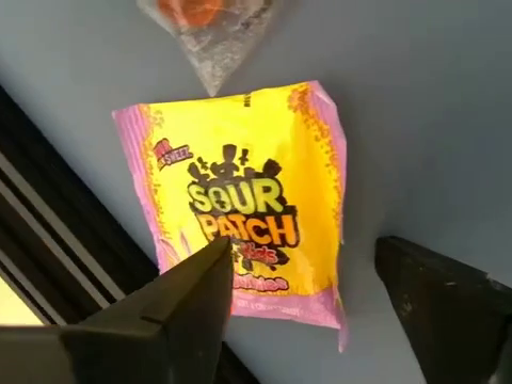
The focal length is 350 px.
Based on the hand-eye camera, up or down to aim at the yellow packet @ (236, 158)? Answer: up
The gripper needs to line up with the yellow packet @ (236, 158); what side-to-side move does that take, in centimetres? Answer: left by 2.1cm
